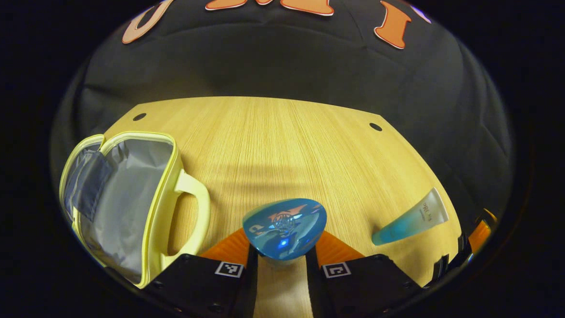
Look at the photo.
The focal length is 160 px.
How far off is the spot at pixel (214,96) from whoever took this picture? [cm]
47.8 centimeters.
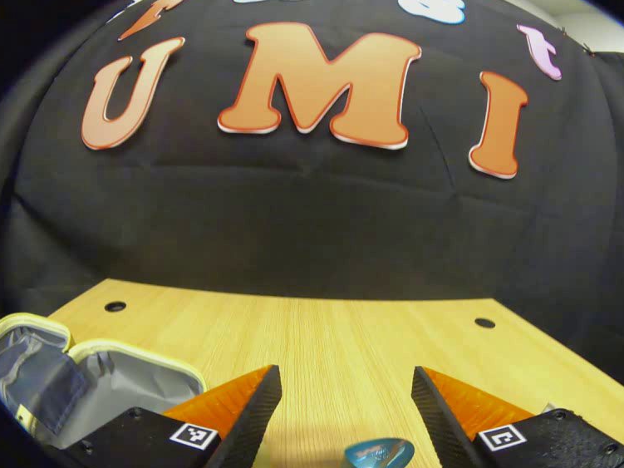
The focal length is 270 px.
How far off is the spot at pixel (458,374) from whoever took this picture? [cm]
31.0 centimeters.
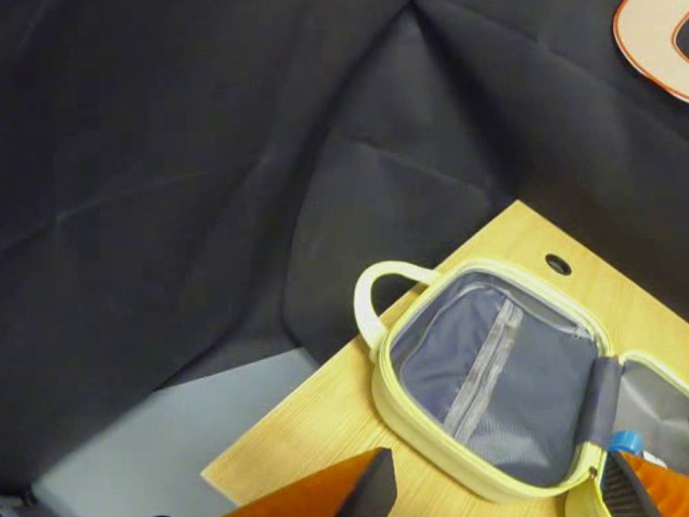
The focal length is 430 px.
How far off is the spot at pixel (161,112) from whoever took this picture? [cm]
55.5 centimeters.
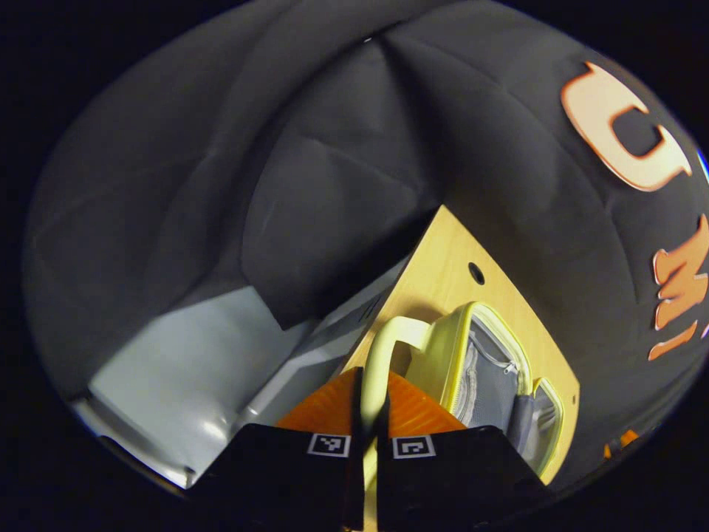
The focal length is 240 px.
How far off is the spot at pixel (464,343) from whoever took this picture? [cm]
17.5 centimeters.
